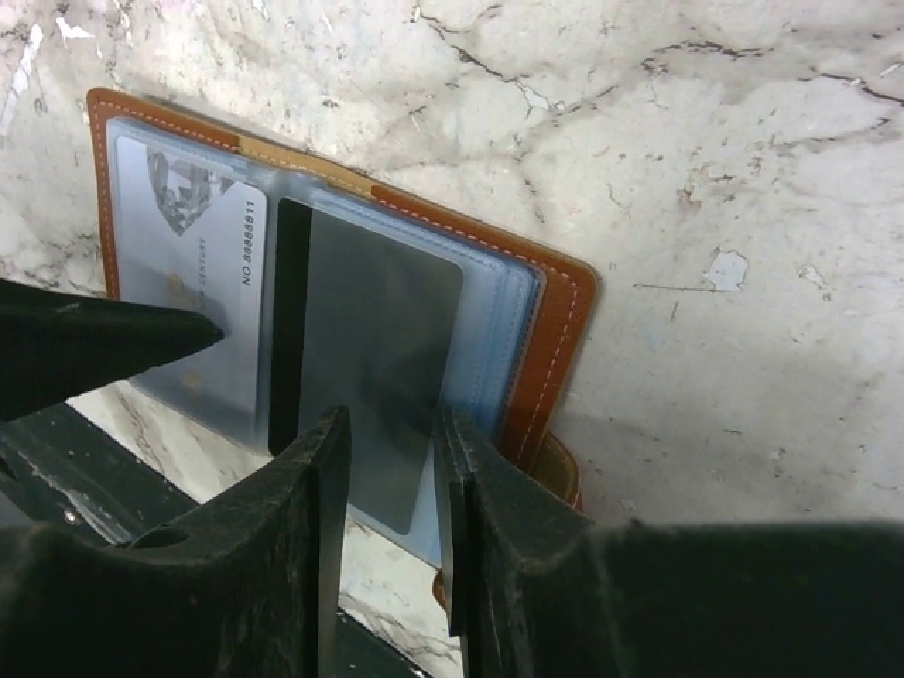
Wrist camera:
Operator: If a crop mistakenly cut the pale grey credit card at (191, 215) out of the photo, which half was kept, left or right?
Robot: right
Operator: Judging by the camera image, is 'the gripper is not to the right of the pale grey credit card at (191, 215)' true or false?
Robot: false
